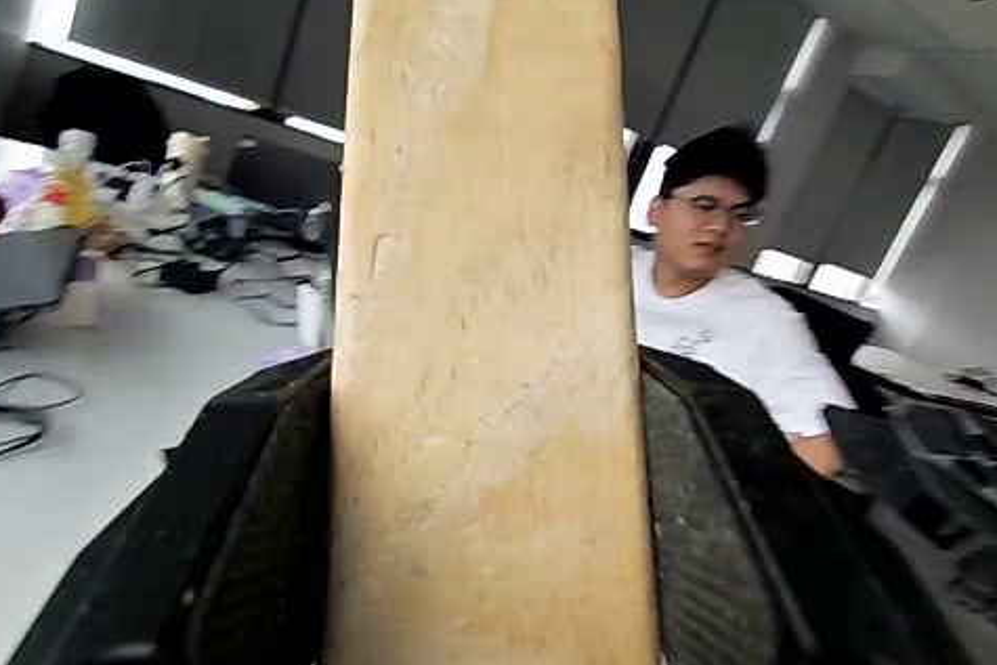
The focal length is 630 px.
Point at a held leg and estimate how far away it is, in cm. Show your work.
Position in the image: (485, 152)
Endpoints: (338, 279), (628, 279)
Size in the image = 628 - 338 = 290 px
Real size ~ 3.9 cm
Depth = focal length * real size / size in the image = 630 * 3.9 / 290 = 8.5 cm
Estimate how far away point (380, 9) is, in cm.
9.2
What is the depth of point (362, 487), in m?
0.078
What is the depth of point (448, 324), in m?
0.083
